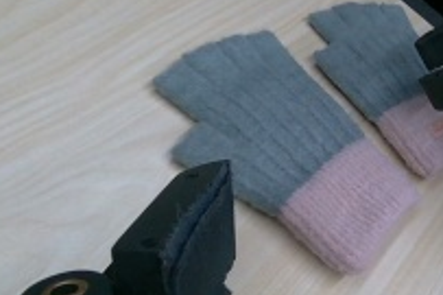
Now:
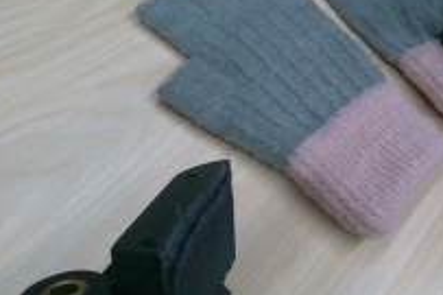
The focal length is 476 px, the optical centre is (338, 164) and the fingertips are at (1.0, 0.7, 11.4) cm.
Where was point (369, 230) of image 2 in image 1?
[349, 268]
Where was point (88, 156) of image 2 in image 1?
[115, 208]
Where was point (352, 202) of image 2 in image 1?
[334, 244]
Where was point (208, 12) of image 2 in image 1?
[212, 81]
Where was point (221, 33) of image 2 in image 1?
[223, 100]
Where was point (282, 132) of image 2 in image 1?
[275, 185]
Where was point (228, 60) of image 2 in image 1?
[229, 123]
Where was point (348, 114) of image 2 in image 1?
[331, 168]
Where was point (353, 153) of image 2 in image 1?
[335, 202]
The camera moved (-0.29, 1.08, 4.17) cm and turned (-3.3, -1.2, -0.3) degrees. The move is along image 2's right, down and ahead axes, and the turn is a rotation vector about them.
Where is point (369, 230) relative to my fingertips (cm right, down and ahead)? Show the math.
In image 1: (349, 268)
Lens distortion: small, but there's too little parallax to triangulate reliably
Depth ≈ 19.9 cm
Right of the camera = (x − centre x) × depth / focal length = (369 − 338) × 19.9 / 476 = 1.3 cm
Down from the camera = (y − centre y) × depth / focal length = (230 − 164) × 19.9 / 476 = 2.8 cm
From the fingertips = (right, down, depth) − fingertips = (1.3, 2.8, 19.9) − (1.0, 0.7, 11.4) = (0.3, 2.1, 8.5) cm
If I closed now, would that point be between the fingertips? no
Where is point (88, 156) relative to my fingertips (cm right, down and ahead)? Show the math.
In image 1: (115, 208)
Lens distortion: small
Corrected for the turn = (115, 208) rotated by (3.3, 1.2, 0.3) degrees = (128, 179)
Parallax in x = 128 − 88 = 40 px
Pixels from centre = 128 − 338 = -210 px
Depth = (focal length × move right − pixels from centre × move ahead) / parallax = (476 × (-0.29) − (-210) × 4.17) / 40 = (-138.04 − (-875.7)) / 40 = 737.66 / 40 = 18.4 cm
Right of the camera = (x − centre x) × depth / focal length = (88 − 338) × 18.4 / 476 = -9.7 cm
Down from the camera = (y − centre y) × depth / focal length = (156 − 164) × 18.4 / 476 = -0.3 cm
From the fingertips = (right, down, depth) − fingertips = (-9.7, -0.3, 18.4) − (1.0, 0.7, 11.4) = (-10.7, -1.0, 7.0) cm
If I closed now, would that point be between the fingertips? no
